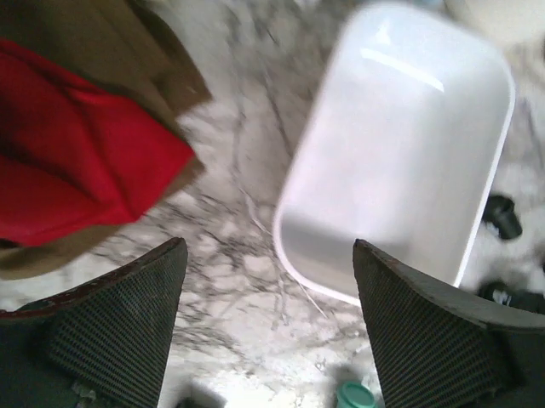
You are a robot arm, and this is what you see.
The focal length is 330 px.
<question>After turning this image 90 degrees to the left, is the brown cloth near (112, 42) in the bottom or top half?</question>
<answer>Bottom</answer>
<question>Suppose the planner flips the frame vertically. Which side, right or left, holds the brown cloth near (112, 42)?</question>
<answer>Left</answer>
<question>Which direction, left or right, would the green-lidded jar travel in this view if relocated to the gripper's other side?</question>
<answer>Left</answer>
